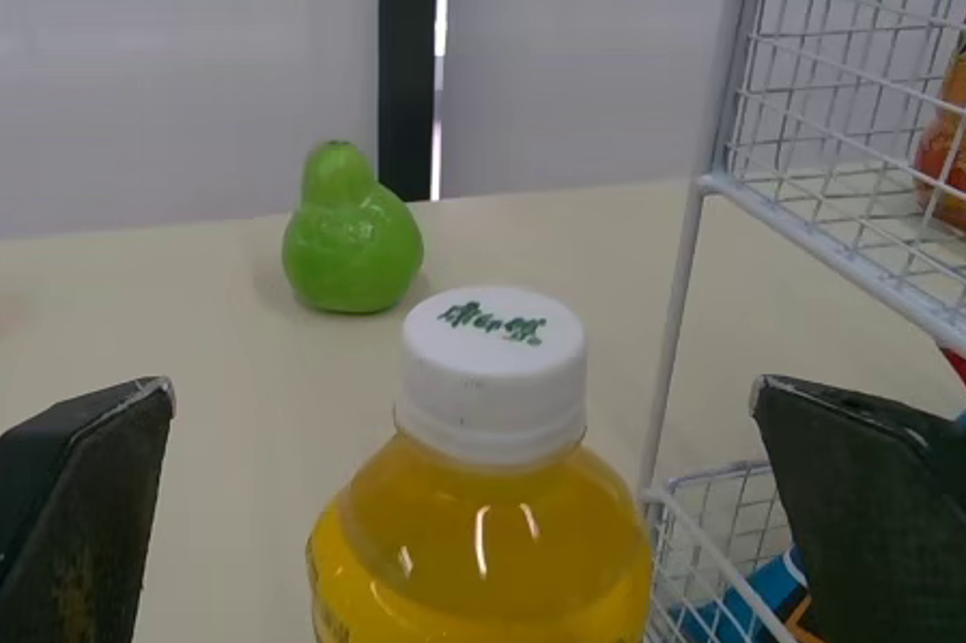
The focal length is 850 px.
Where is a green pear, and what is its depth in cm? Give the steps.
Position in the image: (351, 229)
Opposite edges: (334, 313), (374, 172)
Apparent size = √((374 − 334)² + (313 − 172)²) = 147 px
Actual size ≈ 7.5 cm
Depth = focal length × actual size ÷ apparent size = 850 × 7.5 ÷ 147 = 43.4 cm
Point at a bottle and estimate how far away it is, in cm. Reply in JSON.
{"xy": [485, 601], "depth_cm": 12.9}
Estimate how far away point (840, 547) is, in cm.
8.3
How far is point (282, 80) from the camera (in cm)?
65.0
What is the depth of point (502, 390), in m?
0.122
